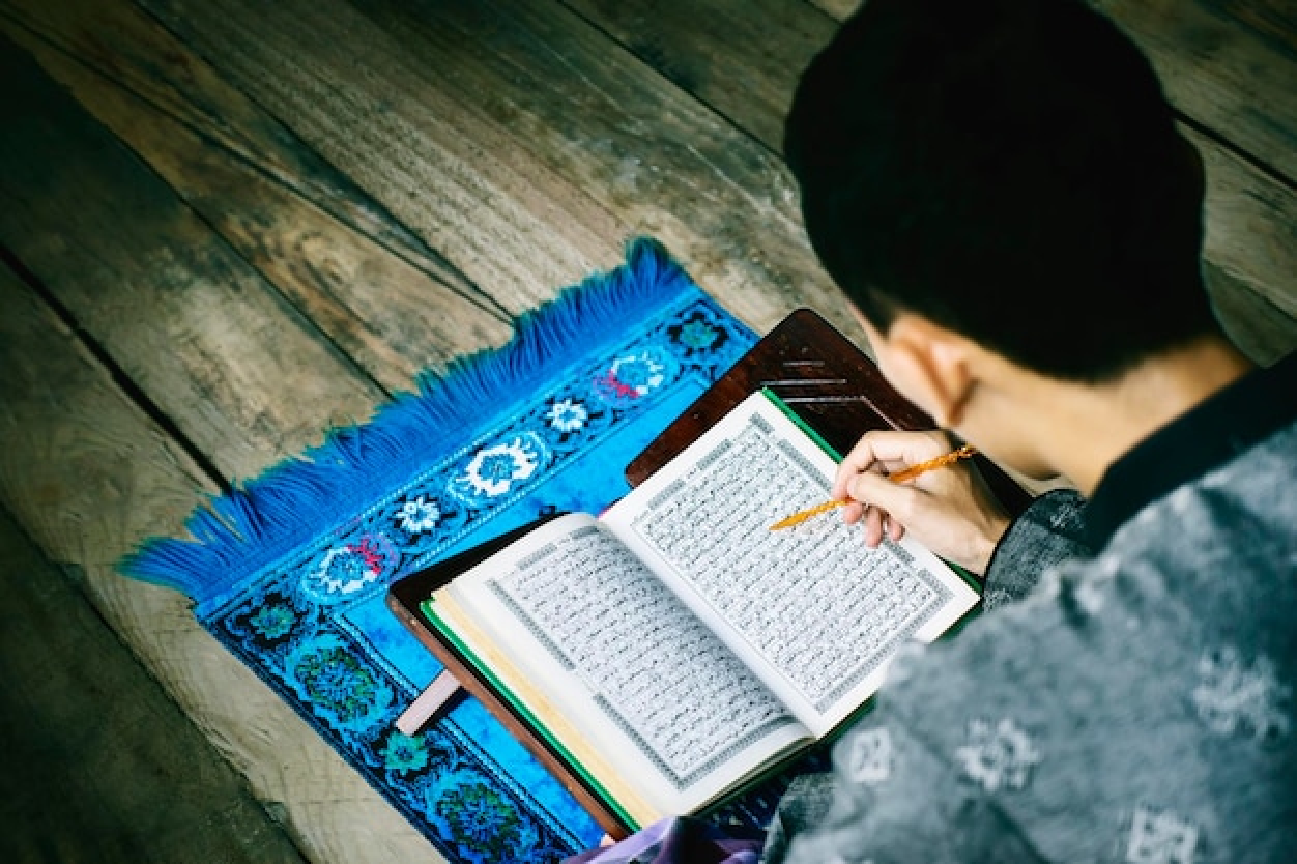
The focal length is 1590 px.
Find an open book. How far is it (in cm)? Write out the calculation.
Location: (697, 620)
Edges: (481, 674), (929, 554)
Apparent span = √((929 − 481)² + (674 − 554)²) = 464 px
Physical span ≈ 32.5 cm
Distance from the camera = focal length × physical span ÷ apparent span = 1590 × 32.5 ÷ 464 = 111.4 cm
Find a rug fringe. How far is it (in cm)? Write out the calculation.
Location: (396, 434)
Edges: (156, 583), (674, 264)
Apparent span = √((674 − 156)² + (583 − 264)²) = 608 px
Physical span ≈ 56.2 cm
Distance from the camera = focal length × physical span ÷ apparent span = 1590 × 56.2 ÷ 608 = 147.0 cm
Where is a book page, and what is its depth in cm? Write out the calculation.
Location: (786, 572)
Edges: (670, 465), (889, 655)
Apparent span = √((889 − 670)² + (655 − 465)²) = 290 px
Physical span ≈ 21.2 cm
Distance from the camera = focal length × physical span ÷ apparent span = 1590 × 21.2 ÷ 290 = 116.2 cm
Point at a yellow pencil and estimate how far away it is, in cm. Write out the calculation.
Location: (891, 477)
Edges: (771, 529), (974, 448)
Apparent span = √((974 − 771)² + (529 − 448)²) = 219 px
Physical span ≈ 15.6 cm
Distance from the camera = focal length × physical span ÷ apparent span = 1590 × 15.6 ÷ 219 = 113.3 cm
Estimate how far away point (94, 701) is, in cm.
137.1
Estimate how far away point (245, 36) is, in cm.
177.1
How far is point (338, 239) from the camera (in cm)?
161.6
